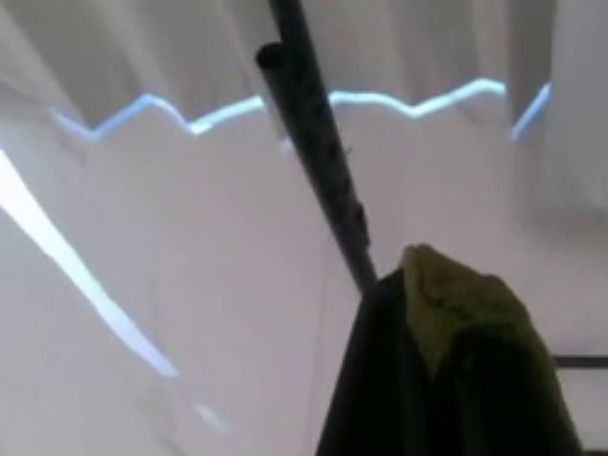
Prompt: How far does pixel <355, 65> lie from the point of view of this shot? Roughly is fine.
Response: Estimated at 146 centimeters.

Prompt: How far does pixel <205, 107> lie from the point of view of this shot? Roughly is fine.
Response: Estimated at 156 centimeters.

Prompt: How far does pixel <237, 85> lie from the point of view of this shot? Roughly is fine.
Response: Estimated at 152 centimeters.

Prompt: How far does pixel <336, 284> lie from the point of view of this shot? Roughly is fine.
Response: Estimated at 132 centimeters.

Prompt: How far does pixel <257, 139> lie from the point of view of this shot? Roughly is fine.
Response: Estimated at 152 centimeters.

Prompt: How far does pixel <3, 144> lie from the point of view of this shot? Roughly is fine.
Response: Estimated at 165 centimeters.

